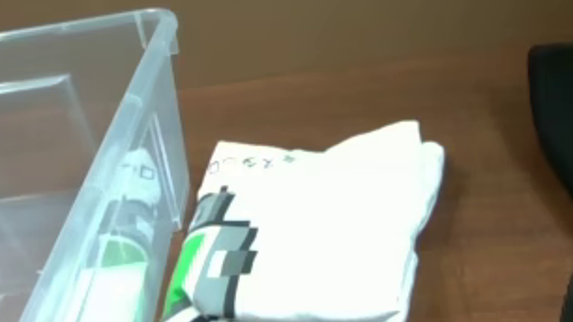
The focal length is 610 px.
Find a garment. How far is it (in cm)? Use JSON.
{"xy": [293, 281], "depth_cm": 31.7}
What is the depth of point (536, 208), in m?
0.386
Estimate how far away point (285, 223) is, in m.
0.362
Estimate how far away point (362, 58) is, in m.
0.617
